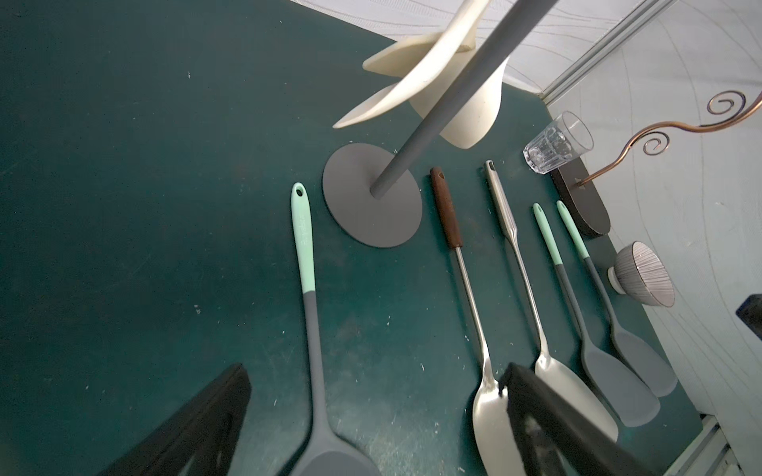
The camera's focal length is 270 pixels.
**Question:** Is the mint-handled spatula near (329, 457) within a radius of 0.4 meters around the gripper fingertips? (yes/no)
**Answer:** yes

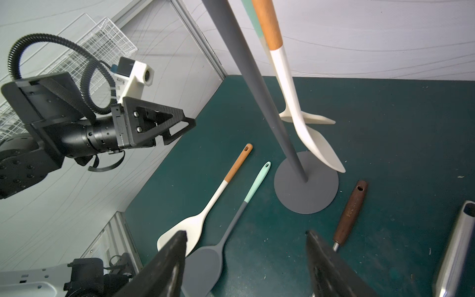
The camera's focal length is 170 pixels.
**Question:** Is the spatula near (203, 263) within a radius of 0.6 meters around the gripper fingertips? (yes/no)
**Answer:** yes

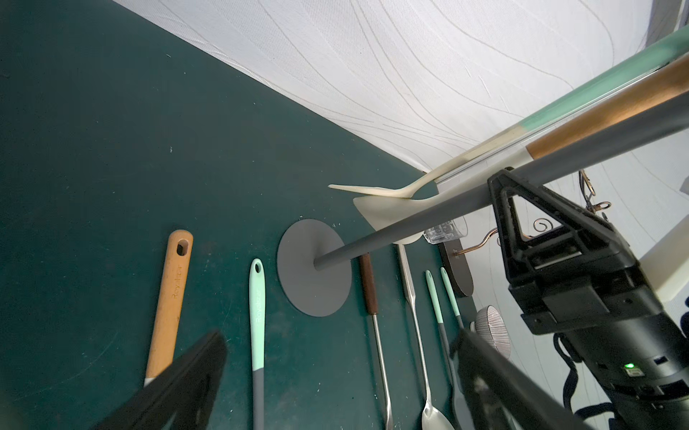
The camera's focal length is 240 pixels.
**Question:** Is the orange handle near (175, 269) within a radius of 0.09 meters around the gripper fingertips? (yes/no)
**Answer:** no

